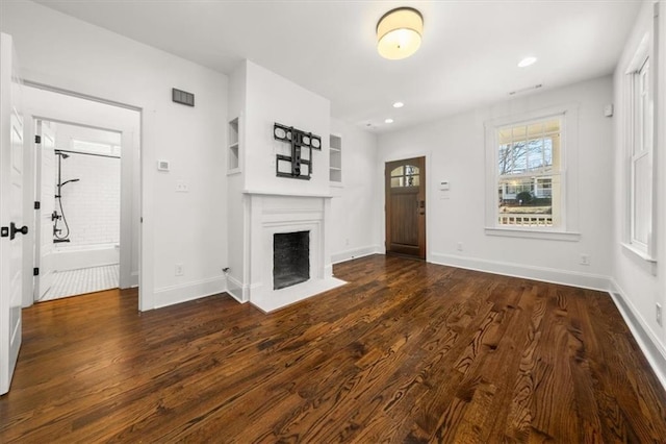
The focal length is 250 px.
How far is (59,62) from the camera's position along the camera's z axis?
84.4 inches

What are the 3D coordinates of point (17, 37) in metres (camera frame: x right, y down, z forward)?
(-2.54, -1.49, 1.99)

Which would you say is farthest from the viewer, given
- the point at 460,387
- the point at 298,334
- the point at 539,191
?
the point at 539,191

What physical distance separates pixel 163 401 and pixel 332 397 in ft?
3.02

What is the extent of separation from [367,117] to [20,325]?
4.86 meters

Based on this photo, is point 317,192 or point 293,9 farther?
point 317,192

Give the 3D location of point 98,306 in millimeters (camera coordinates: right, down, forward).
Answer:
(-2507, 906, 2645)

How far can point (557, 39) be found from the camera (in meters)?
2.44

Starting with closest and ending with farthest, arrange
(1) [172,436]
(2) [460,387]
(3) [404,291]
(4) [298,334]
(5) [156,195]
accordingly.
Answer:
(1) [172,436], (2) [460,387], (4) [298,334], (5) [156,195], (3) [404,291]

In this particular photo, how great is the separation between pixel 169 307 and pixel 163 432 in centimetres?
174

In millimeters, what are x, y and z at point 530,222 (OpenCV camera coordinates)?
(3008, 8, 3775)

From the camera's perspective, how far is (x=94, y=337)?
2.03m

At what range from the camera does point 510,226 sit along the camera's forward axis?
12.7 ft

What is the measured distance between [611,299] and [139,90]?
5589 mm

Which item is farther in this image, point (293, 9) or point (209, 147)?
point (209, 147)

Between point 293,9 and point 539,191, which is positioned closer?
point 293,9

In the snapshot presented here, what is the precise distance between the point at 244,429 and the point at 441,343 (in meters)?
1.48

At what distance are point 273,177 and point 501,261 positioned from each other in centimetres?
371

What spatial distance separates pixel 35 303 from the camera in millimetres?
2701

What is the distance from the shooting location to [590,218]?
3.26 m

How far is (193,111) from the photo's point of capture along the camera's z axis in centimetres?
287

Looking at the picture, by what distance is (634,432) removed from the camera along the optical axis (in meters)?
1.16

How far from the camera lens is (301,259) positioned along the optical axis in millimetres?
3633
